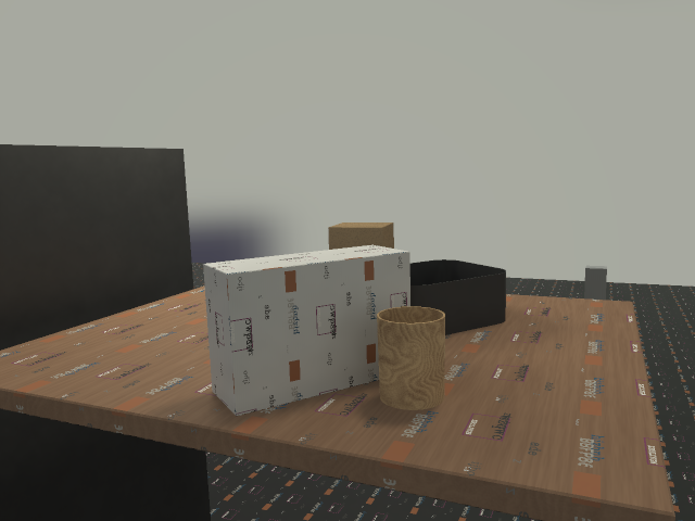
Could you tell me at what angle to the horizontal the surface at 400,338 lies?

Approx. 89 degrees.

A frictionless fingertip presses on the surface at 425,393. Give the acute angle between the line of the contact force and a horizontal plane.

Approx. 1 degree.

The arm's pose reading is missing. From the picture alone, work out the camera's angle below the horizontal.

Approx. 9 degrees.

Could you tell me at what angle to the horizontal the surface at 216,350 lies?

Approx. 90 degrees.

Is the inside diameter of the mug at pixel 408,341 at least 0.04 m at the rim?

Yes.

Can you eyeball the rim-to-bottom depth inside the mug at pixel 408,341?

Approx. 0.10 m.

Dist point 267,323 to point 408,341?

Approx. 0.16 m.

